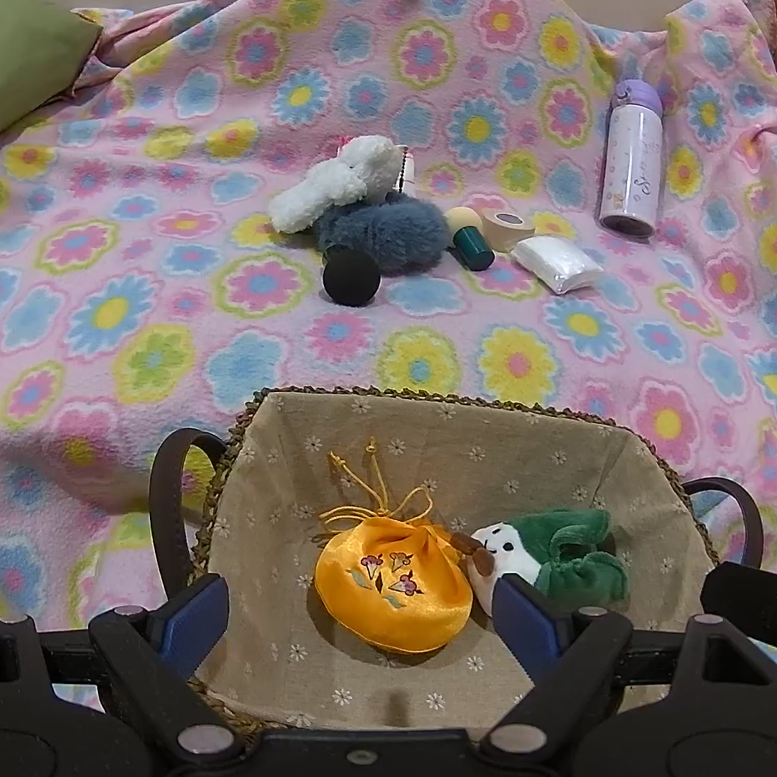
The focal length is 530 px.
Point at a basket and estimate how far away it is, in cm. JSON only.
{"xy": [491, 462], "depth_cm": 29.7}
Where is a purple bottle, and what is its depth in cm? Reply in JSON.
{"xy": [633, 158], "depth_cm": 44.0}
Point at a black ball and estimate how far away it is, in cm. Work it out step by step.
Pixel: (349, 270)
Edges: (323, 271), (379, 284)
Apparent span = sqrt((379 - 323)^2 + (284 - 271)^2) = 57 px
Real span: about 3.8 cm
Distance from the camera = focal length * real span / apparent span = 530 * 3.8 / 57 = 35.3 cm
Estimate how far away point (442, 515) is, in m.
0.311
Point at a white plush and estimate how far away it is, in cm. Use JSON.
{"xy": [365, 167], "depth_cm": 34.7}
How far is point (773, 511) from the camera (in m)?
0.281
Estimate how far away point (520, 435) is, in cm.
28.9
